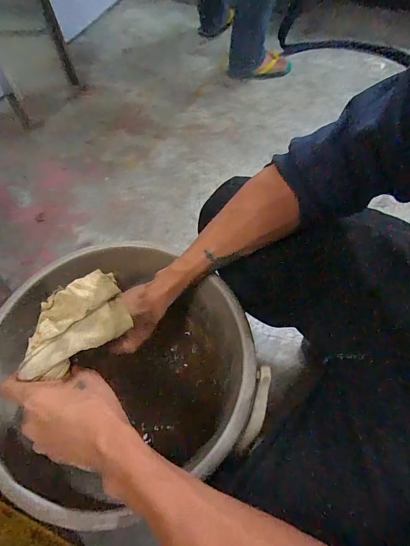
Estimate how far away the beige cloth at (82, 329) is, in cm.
32.1
